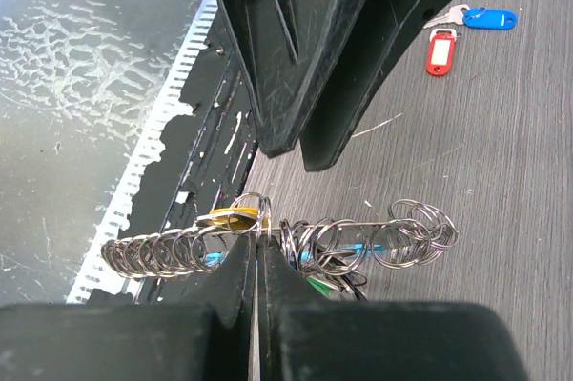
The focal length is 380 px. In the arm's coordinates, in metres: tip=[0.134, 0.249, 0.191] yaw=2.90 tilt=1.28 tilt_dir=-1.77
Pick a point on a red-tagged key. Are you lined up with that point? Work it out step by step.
Red-tagged key: pixel (442, 38)
Going straight down, the gripper lands at: (290, 301)
Offset right in the picture ~ 0.163 m
Offset up in the picture ~ 0.250 m
Picture right, in the arm's axes = (cos(yaw), sin(yaw)) = (cos(2.90), sin(2.90)) = (-0.971, 0.239)
Picture up, in the arm's axes = (-sin(yaw), cos(yaw)) = (-0.239, -0.971)
Move = offset right * picture right + offset up * picture up = 0.163 * (-0.971, 0.239) + 0.250 * (-0.239, -0.971) = (-0.218, -0.204) m
Goal = tip + move = (0.134, 0.249) + (-0.218, -0.204) = (-0.084, 0.045) m
Distance to move = sqrt((-0.218)**2 + (-0.204)**2) = 0.299 m
Lined up (within 0.02 m)? 0.299 >= 0.02, so no
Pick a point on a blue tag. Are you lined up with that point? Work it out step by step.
Blue tag: pixel (479, 17)
Going straight down, the gripper lands at: (290, 301)
Offset right in the picture ~ 0.202 m
Offset up in the picture ~ 0.273 m
Picture right, in the arm's axes = (cos(yaw), sin(yaw)) = (cos(2.90), sin(2.90)) = (-0.971, 0.239)
Picture up, in the arm's axes = (-sin(yaw), cos(yaw)) = (-0.239, -0.971)
Move = offset right * picture right + offset up * picture up = 0.202 * (-0.971, 0.239) + 0.273 * (-0.239, -0.971) = (-0.261, -0.217) m
Goal = tip + move = (0.134, 0.249) + (-0.261, -0.217) = (-0.127, 0.032) m
Distance to move = sqrt((-0.261)**2 + (-0.217)**2) = 0.339 m
Lined up (within 0.02 m)? 0.339 >= 0.02, so no
